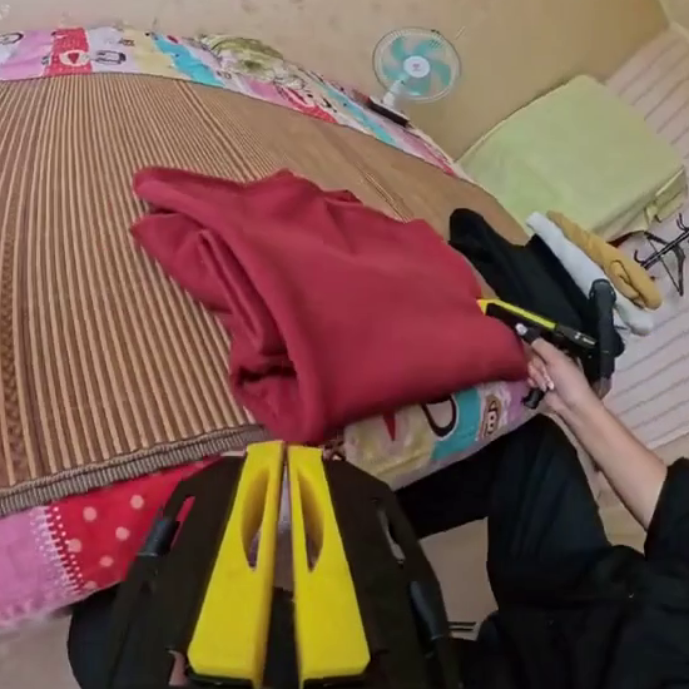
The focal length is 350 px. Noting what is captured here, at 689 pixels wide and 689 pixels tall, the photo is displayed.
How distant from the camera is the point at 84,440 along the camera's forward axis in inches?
6.35

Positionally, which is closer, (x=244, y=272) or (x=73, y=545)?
(x=73, y=545)

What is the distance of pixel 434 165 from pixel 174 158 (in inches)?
43.64

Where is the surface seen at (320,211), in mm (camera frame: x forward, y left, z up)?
(400, 23, 153)

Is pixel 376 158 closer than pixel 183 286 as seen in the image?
No

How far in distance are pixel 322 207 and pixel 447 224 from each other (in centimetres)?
52.6

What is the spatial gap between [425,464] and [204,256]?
0.931 ft

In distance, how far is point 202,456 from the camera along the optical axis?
0.195 m

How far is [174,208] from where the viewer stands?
11.19 inches

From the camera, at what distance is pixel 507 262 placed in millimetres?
730

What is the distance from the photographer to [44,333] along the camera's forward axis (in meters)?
0.187

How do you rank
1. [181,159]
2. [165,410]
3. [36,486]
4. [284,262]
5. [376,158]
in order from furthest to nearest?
[376,158] > [181,159] > [284,262] > [165,410] > [36,486]

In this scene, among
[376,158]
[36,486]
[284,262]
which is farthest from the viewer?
[376,158]

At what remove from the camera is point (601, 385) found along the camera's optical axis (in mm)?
943

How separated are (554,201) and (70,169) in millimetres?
2491

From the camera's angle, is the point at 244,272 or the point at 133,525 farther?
the point at 244,272

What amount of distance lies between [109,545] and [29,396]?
10.5 cm

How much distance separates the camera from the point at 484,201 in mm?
1358

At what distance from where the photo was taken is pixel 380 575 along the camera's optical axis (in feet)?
0.223

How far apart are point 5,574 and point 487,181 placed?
109.61 inches

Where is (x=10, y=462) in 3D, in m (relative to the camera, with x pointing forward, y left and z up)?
(0.130, 0.183, -0.051)

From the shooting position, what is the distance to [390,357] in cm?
29.3

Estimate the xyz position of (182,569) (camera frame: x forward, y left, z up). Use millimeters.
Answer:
(61, 35, -48)
